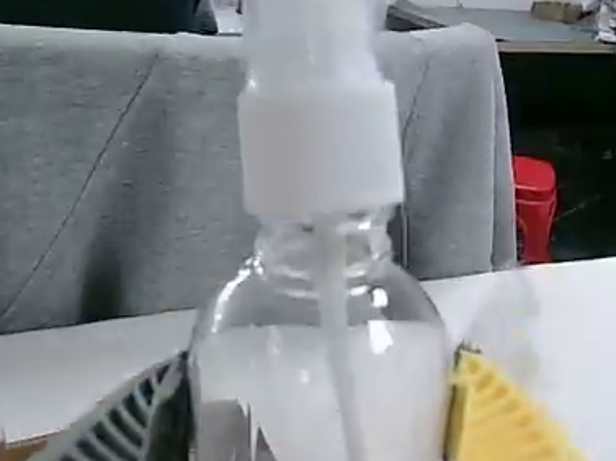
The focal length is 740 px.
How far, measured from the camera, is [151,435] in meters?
0.10

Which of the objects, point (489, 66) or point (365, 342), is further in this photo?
point (489, 66)

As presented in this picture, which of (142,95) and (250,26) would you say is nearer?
(250,26)

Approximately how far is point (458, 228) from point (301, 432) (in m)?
0.53

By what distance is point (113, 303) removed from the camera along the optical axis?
0.56 metres

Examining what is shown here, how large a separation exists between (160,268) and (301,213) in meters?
0.46

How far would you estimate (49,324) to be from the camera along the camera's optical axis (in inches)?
21.96

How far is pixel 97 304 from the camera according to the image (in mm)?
557

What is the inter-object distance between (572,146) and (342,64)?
279.0 cm

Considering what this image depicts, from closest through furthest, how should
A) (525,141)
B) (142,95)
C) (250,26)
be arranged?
(250,26) < (142,95) < (525,141)

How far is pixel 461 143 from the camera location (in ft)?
1.95

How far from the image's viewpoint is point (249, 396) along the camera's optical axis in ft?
0.36

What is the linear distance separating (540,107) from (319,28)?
8.871 feet

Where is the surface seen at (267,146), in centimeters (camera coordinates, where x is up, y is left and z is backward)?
(1.1, 0.6, -9.9)

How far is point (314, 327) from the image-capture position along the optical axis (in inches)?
4.19

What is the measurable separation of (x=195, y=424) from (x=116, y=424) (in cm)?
1.9

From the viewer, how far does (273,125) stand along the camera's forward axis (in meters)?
0.10

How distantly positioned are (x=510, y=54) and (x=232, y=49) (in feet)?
7.15

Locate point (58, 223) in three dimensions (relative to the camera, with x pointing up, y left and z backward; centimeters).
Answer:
(0.5, 17.6, -51.3)

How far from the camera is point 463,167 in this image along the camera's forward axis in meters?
0.60

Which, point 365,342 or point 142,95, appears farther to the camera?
point 142,95

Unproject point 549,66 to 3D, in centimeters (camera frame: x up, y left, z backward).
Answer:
(56.2, -82.6, -255.0)

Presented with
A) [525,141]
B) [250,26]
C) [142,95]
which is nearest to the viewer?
[250,26]
